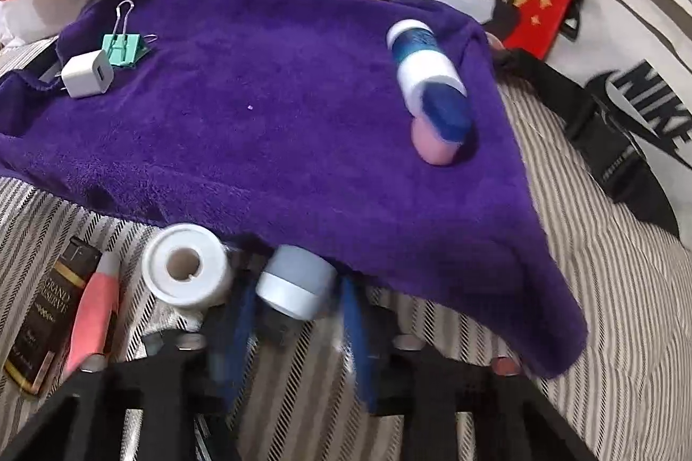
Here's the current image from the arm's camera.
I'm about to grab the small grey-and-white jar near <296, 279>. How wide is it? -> Roughly 2.5 cm.
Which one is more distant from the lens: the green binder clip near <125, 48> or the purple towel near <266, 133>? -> Probably the green binder clip.
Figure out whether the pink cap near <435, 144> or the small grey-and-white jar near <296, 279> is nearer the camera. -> The small grey-and-white jar is closer to the camera.
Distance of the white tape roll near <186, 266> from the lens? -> Roughly 10.4 cm.
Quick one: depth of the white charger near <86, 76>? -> The white charger near <86, 76> sits about 17.6 cm away.
